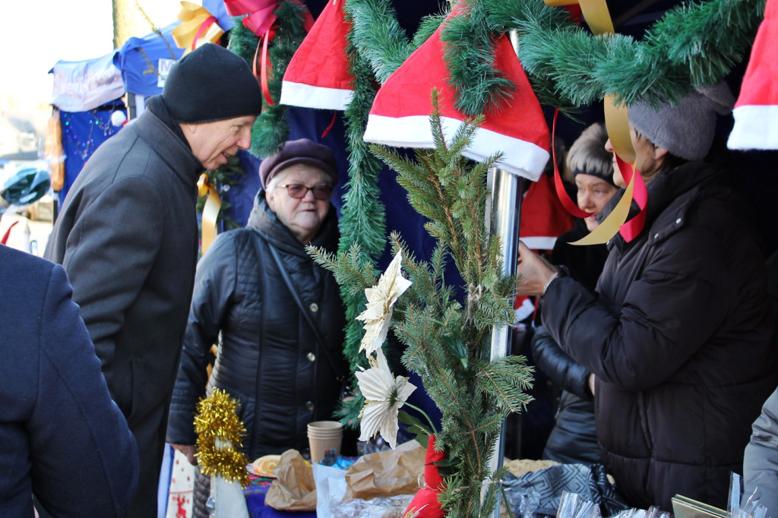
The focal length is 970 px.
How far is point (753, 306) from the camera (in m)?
1.910
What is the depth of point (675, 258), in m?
1.878
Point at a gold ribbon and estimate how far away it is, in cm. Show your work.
Pixel: (208, 211)
Endpoints: (204, 254), (207, 172)
Size in the image = √((207 - 204)² + (254 - 172)²) = 82 px
True size ≈ 27.1 cm
Distance from the camera = focal length × true size / size in the image = 970 × 27.1 / 82 = 320.6 cm
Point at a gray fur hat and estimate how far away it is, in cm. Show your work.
Pixel: (684, 121)
Endpoints: (643, 134), (734, 104)
Size in the image = √((734 - 643)² + (134 - 104)²) = 96 px
True size ≈ 19.2 cm
Distance from the camera = focal length × true size / size in the image = 970 × 19.2 / 96 = 194.0 cm
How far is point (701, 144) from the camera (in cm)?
196.1
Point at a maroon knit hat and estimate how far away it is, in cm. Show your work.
Pixel: (298, 157)
Endpoints: (259, 164), (333, 155)
Size in the image = √((333 - 259)² + (164 - 155)²) = 75 px
True size ≈ 20.7 cm
Distance from the camera = focal length × true size / size in the image = 970 × 20.7 / 75 = 267.7 cm
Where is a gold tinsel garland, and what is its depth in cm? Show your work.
Pixel: (225, 432)
Endpoints: (213, 389), (229, 480)
Size in the image = √((229 - 213)² + (480 - 389)²) = 92 px
True size ≈ 20.6 cm
Distance from the camera = focal length × true size / size in the image = 970 × 20.6 / 92 = 217.2 cm
